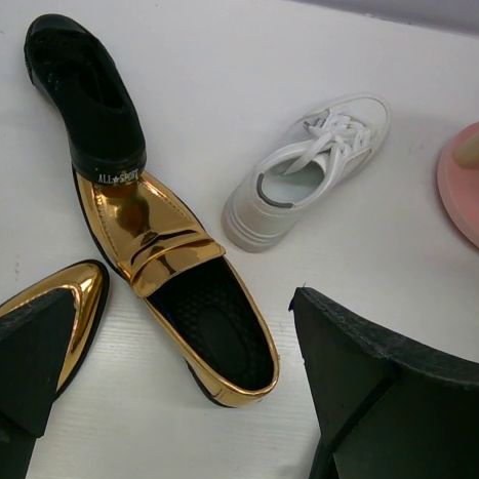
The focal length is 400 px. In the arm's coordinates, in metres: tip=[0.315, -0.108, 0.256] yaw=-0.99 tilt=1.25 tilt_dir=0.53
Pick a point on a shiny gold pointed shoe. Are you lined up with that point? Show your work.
Shiny gold pointed shoe: pixel (85, 277)
Going straight down, the gripper lands at: (157, 359)
Gap right in the picture ≈ -0.065 m
Gap up in the picture ≈ 0.063 m
Picture right, in the arm's axes = (cos(yaw), sin(yaw)) = (cos(-0.99), sin(-0.99)) = (0.549, -0.836)
Picture up, in the arm's axes = (-sin(yaw), cos(yaw)) = (0.836, 0.549)
Move = gap right · picture right + gap up · picture up = -0.065 · (0.549, -0.836) + 0.063 · (0.836, 0.549) = (0.017, 0.089) m
Goal = tip + move = (0.315, -0.108) + (0.017, 0.089) = (0.332, -0.019) m
Length of the move = √(0.017² + 0.089²) = 0.091 m
Lined up (within 0.02 m)? 0.091 ≥ 0.02, so no
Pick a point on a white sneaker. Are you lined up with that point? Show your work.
White sneaker: pixel (335, 138)
Going straight down, the gripper lands at: (157, 359)
Gap right in the picture ≈ 0.158 m
Gap up in the picture ≈ 0.191 m
Picture right, in the arm's axes = (cos(yaw), sin(yaw)) = (cos(-0.99), sin(-0.99)) = (0.549, -0.836)
Picture up, in the arm's axes = (-sin(yaw), cos(yaw)) = (0.836, 0.549)
Move = gap right · picture right + gap up · picture up = 0.158 · (0.549, -0.836) + 0.191 · (0.836, 0.549) = (0.246, -0.027) m
Goal = tip + move = (0.315, -0.108) + (0.246, -0.027) = (0.561, -0.135) m
Length of the move = √(0.246² + (-0.027)²) = 0.247 m
Lined up (within 0.02 m)? 0.247 ≥ 0.02, so no
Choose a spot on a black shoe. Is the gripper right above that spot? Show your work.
Black shoe: pixel (71, 67)
Going straight down, the gripper lands at: (157, 359)
Gap right in the picture ≈ -0.085 m
Gap up in the picture ≈ 0.234 m
Picture right, in the arm's axes = (cos(yaw), sin(yaw)) = (cos(-0.99), sin(-0.99)) = (0.549, -0.836)
Picture up, in the arm's axes = (-sin(yaw), cos(yaw)) = (0.836, 0.549)
Move = gap right · picture right + gap up · picture up = -0.085 · (0.549, -0.836) + 0.234 · (0.836, 0.549) = (0.149, 0.200) m
Goal = tip + move = (0.315, -0.108) + (0.149, 0.200) = (0.464, 0.092) m
Length of the move = √(0.149² + 0.200²) = 0.249 m
Lined up (within 0.02 m)? 0.249 ≥ 0.02, so no
